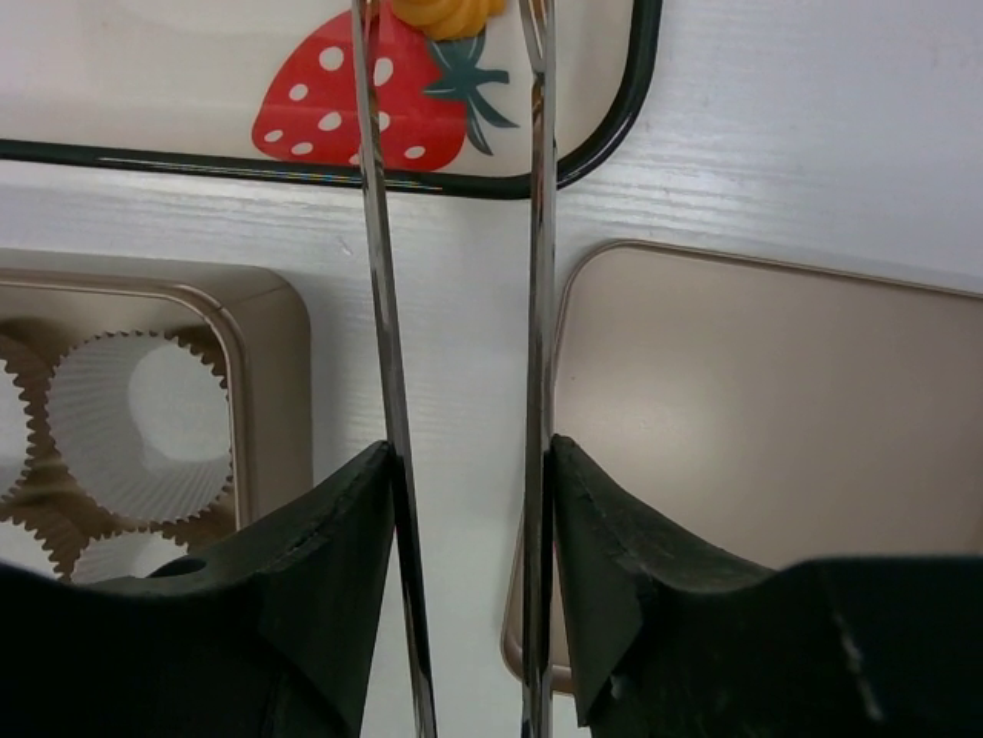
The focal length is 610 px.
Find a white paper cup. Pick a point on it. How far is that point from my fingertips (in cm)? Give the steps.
Where the fingertips would meet: at (473, 452), depth ≈ 14.9 cm
White paper cup: at (139, 406), depth ≈ 23.4 cm
Ahead = object depth - fingertip depth = 23.4 - 14.9 = 8.5 cm
Right of the fingertips ≈ -13.3 cm
Down from the fingertips ≈ -0.6 cm
Straight-line distance = √(ahead² + right² + down²) = √(8.5² + (-13.3)² + (-0.6)²) = 15.8 cm
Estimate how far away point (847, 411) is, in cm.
22.3
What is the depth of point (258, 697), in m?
0.06
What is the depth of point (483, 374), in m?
0.23
